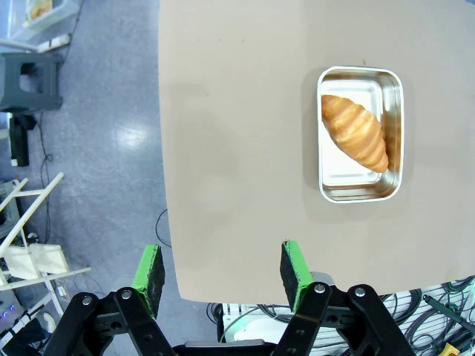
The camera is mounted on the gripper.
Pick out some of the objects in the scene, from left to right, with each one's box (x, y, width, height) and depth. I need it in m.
1. dark gray plastic stool: [0, 53, 63, 60], 0.940 m
2. white metal rack: [0, 173, 91, 142], 1.364 m
3. silver metal tray: [317, 66, 87, 137], 0.398 m
4. croissant: [321, 95, 67, 78], 0.334 m

